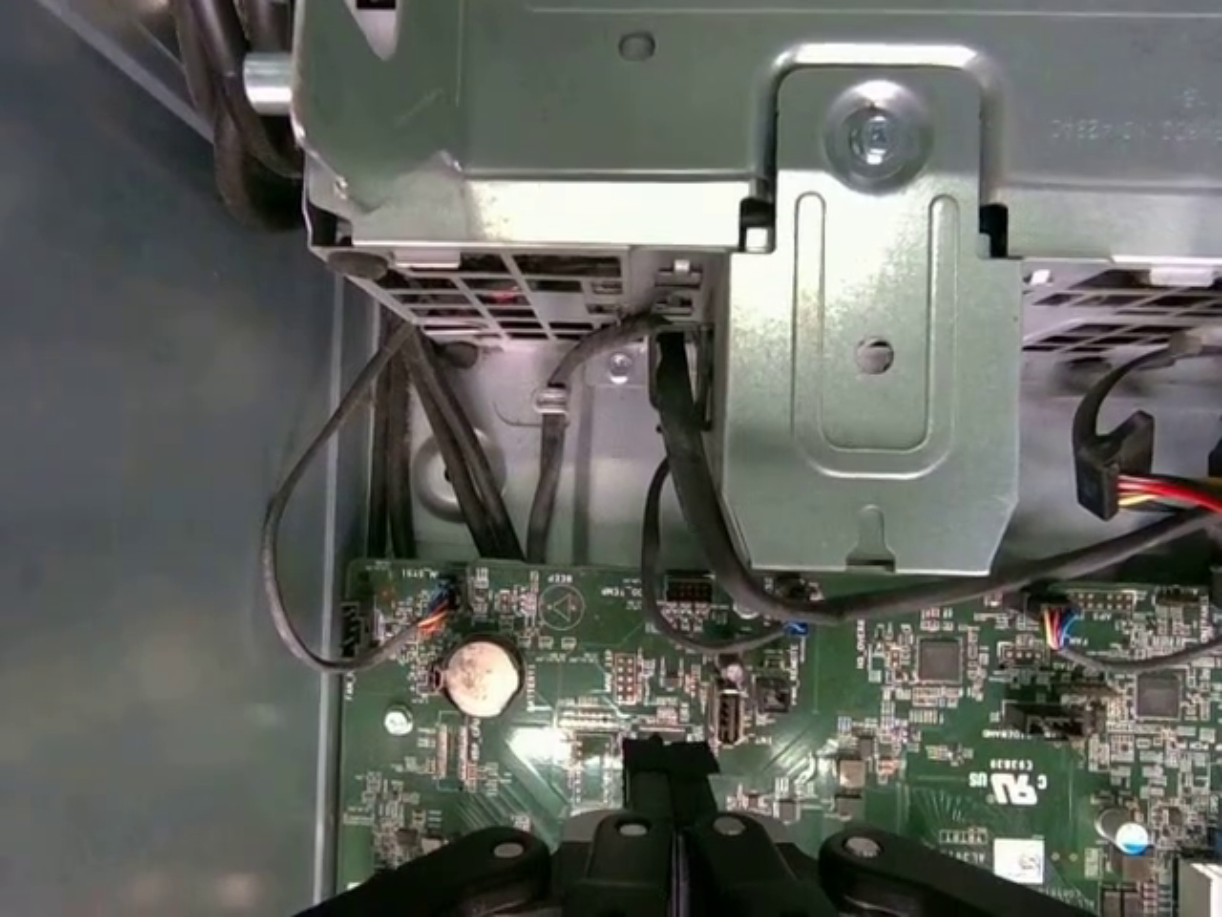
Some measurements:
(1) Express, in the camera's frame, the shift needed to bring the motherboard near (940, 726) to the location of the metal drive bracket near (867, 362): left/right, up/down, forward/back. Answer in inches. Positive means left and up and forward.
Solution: [+1.8, +3.4, -3.0]
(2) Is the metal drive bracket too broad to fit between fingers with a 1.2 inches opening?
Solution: yes
